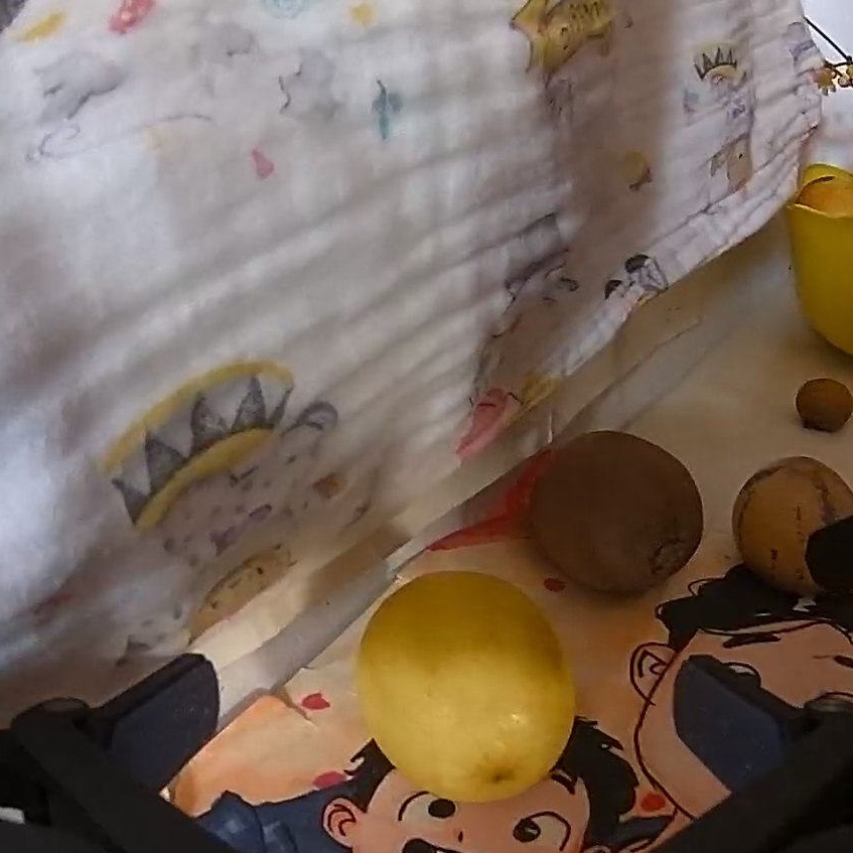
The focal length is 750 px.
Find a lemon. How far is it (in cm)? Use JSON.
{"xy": [464, 684], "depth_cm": 16.8}
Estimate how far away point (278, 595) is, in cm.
16.1
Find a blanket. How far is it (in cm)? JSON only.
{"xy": [138, 186], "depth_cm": 8.9}
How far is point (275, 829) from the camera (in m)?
0.177
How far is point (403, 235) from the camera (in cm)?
13.5
